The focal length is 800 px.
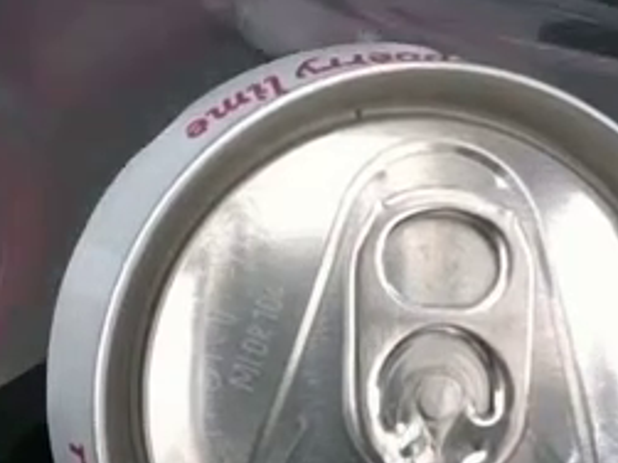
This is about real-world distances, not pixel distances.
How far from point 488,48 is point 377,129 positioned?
130 mm

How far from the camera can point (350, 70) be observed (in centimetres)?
7.7

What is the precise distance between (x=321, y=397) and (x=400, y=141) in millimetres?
27

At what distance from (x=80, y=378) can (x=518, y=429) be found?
0.137 ft

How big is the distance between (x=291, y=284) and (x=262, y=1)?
13.2 cm

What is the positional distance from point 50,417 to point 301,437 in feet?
0.078

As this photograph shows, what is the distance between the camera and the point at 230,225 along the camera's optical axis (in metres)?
0.079

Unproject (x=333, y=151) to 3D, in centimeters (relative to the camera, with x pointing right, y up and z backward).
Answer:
(0.2, 0.8, -8.0)

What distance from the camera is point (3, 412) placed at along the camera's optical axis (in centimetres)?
8.0

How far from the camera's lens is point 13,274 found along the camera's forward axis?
7.14 inches

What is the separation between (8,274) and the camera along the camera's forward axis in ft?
0.596

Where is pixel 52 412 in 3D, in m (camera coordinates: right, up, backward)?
(-0.024, -0.017, -0.074)

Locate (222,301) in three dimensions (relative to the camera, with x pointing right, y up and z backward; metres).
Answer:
(-0.009, -0.007, -0.078)

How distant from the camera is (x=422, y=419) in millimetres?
78

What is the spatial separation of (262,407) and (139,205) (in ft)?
0.075

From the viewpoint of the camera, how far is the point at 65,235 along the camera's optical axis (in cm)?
18.2

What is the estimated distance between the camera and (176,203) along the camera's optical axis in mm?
76

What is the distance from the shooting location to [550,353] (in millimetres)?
80
